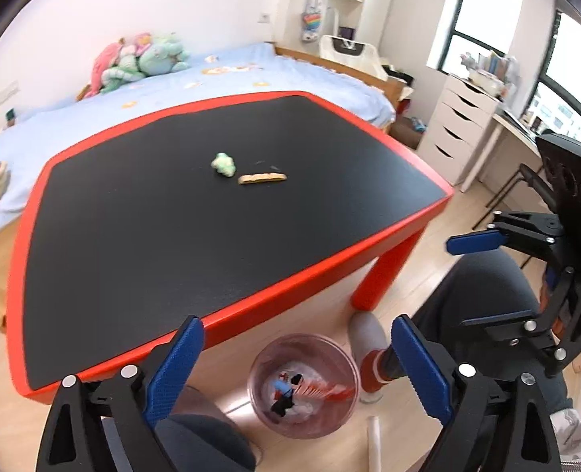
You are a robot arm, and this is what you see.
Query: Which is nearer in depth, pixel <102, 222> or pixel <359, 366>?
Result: Pixel <102, 222>.
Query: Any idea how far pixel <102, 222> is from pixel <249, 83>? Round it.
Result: 88 centimeters.
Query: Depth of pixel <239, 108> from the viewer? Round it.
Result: 49 centimeters.
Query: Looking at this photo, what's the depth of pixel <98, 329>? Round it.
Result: 16 centimeters.
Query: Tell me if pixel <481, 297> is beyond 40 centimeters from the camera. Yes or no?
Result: No.
